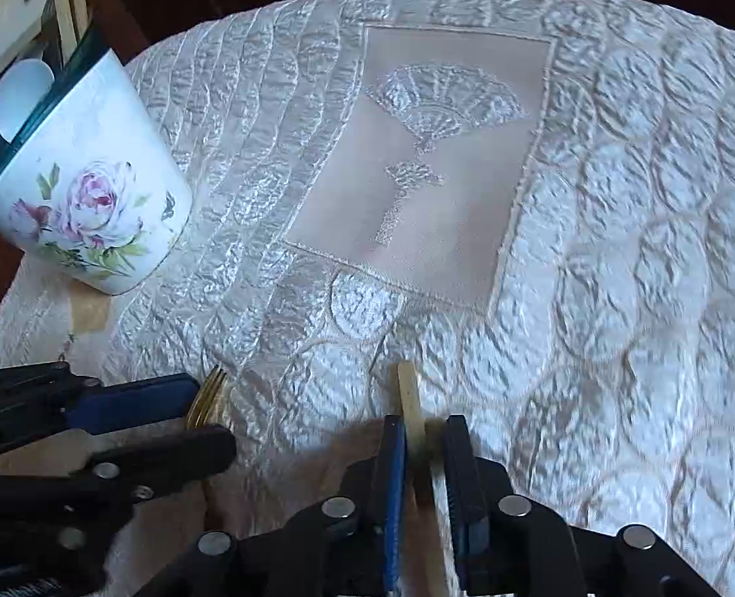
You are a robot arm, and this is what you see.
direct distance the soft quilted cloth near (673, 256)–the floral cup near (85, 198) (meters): 0.251
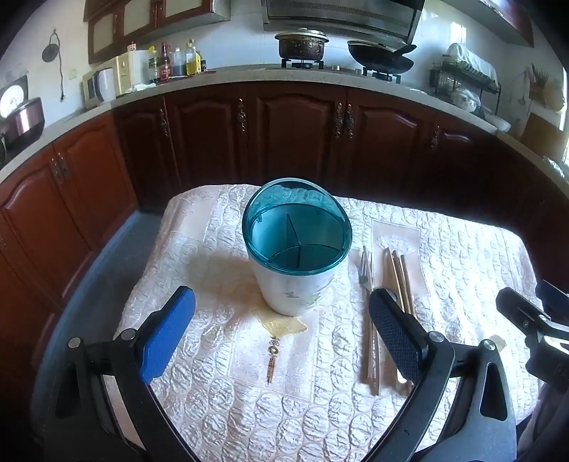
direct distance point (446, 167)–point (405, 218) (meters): 0.741
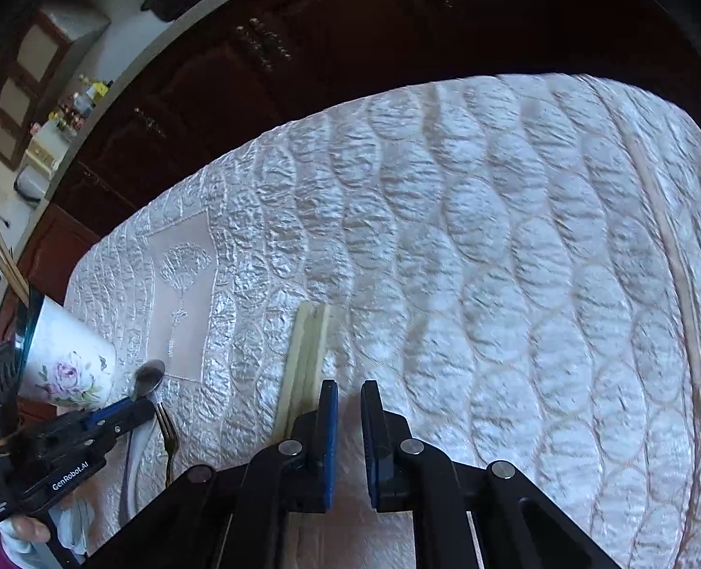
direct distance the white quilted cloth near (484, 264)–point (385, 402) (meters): 0.080
